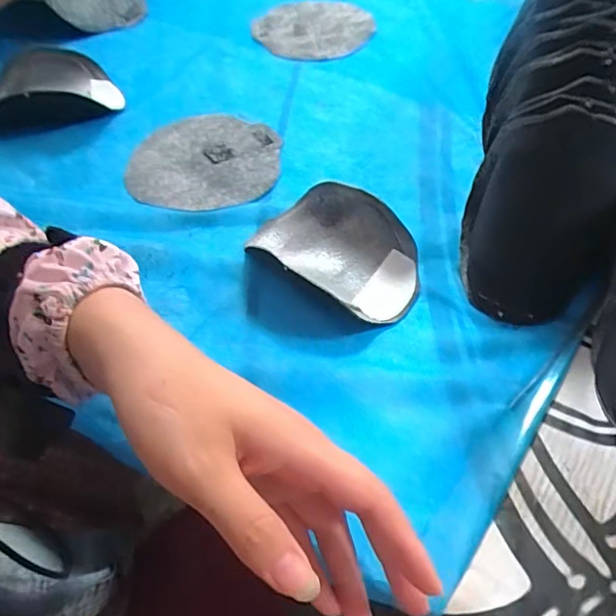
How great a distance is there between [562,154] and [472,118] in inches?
8.64

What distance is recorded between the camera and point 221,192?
51.2 centimetres

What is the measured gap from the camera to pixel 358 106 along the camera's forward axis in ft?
1.98

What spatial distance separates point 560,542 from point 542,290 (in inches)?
6.84

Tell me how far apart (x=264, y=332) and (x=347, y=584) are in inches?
8.20

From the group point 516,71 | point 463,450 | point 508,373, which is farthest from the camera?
point 516,71

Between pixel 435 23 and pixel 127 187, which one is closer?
pixel 127 187

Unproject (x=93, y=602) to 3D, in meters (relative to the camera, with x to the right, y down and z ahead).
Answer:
(-0.152, 0.208, 0.390)

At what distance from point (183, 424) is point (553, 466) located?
24.6 centimetres

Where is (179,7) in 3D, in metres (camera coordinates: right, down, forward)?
(-0.182, -0.427, 0.784)

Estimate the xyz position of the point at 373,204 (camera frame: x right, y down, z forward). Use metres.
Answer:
(0.052, -0.081, 0.436)

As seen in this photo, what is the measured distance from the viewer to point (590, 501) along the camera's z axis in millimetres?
326

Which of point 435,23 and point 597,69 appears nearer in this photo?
point 597,69

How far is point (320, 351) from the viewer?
395 mm

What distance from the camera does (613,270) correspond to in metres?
0.38

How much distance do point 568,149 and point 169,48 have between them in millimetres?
562

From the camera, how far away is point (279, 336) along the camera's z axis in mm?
410

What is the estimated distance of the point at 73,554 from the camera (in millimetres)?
446

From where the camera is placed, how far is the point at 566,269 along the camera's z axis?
15.56 inches

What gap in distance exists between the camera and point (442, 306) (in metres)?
0.42

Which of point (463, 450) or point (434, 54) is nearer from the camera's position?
point (463, 450)

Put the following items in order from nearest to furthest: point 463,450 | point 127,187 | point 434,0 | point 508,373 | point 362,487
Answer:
1. point 362,487
2. point 463,450
3. point 508,373
4. point 127,187
5. point 434,0

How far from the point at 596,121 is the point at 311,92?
35.0cm
